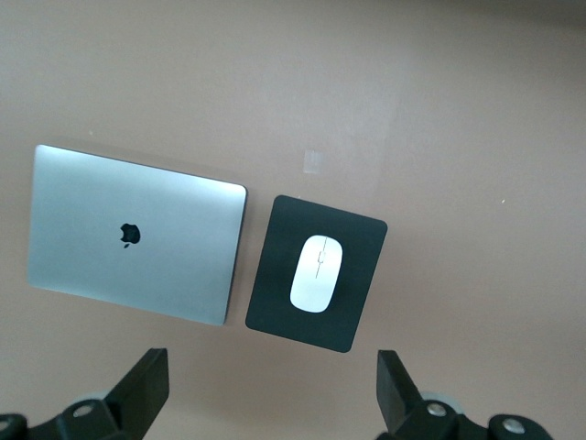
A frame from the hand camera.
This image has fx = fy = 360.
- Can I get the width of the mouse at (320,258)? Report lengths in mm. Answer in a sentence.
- The true width of the mouse at (320,258) is 58 millimetres.
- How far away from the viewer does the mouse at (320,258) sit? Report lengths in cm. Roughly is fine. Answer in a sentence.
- The mouse at (320,258) is at a depth of 50 centimetres.
